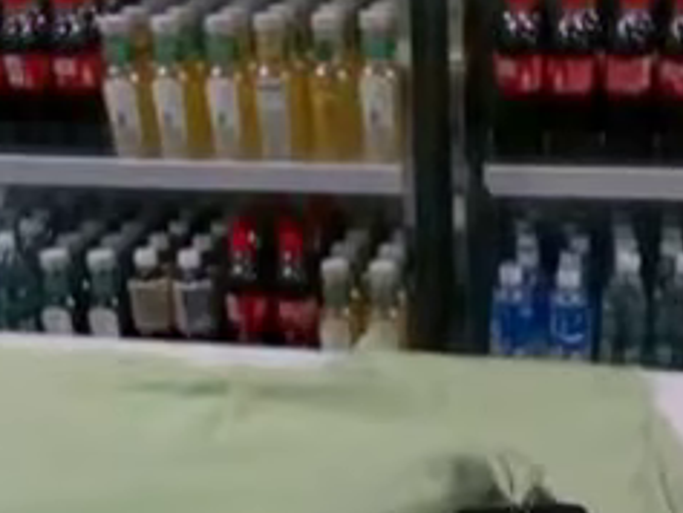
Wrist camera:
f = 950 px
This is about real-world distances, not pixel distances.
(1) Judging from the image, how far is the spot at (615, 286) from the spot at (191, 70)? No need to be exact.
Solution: 66 cm
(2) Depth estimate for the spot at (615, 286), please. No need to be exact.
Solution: 126 cm
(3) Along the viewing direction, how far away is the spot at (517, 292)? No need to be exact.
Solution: 131 cm
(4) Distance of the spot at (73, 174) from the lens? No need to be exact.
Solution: 141 cm
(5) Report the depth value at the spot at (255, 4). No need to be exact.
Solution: 142 cm
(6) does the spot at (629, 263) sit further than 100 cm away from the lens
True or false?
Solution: true
